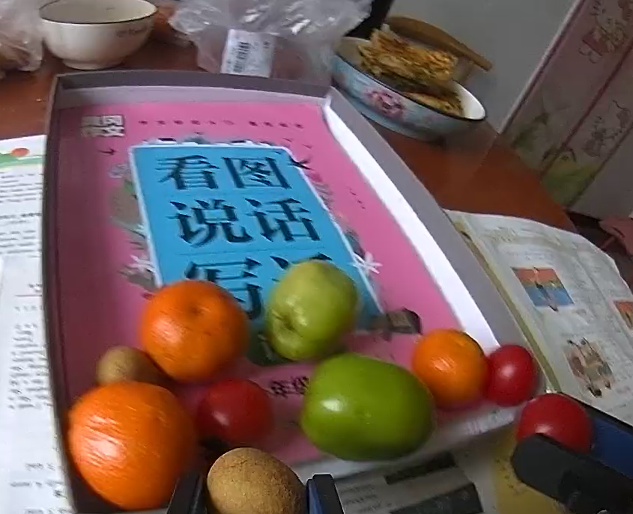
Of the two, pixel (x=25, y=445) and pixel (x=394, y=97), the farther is pixel (x=394, y=97).
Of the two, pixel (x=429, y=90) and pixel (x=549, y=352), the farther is pixel (x=429, y=90).
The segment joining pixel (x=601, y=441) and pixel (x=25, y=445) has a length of 8.9 in.
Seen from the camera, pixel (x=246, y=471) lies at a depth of 4.1 in.
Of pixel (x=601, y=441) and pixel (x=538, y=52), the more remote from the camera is pixel (x=538, y=52).
